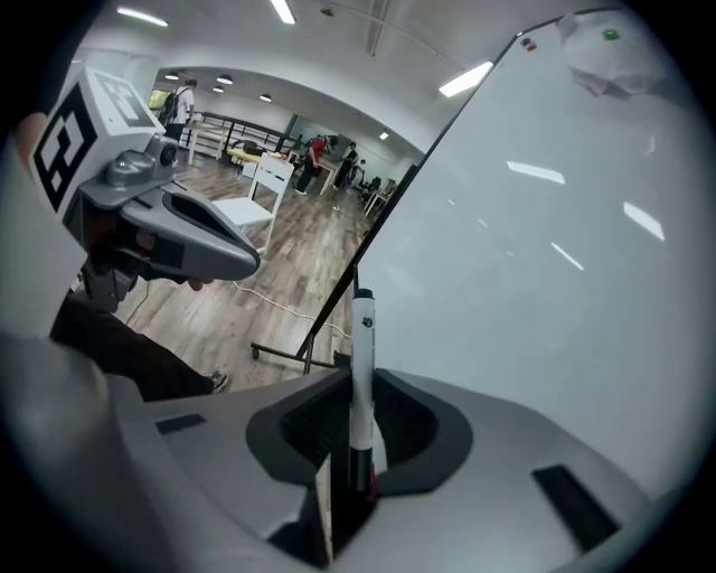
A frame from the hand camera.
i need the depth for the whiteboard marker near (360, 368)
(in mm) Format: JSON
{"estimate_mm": 110}
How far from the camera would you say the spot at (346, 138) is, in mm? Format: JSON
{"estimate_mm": 3616}
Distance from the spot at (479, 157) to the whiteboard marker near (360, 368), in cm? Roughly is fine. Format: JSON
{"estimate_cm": 30}
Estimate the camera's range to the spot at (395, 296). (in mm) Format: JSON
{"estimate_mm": 262}
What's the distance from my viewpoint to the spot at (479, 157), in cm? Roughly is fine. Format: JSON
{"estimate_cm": 18}
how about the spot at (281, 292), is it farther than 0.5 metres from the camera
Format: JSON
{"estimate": true}
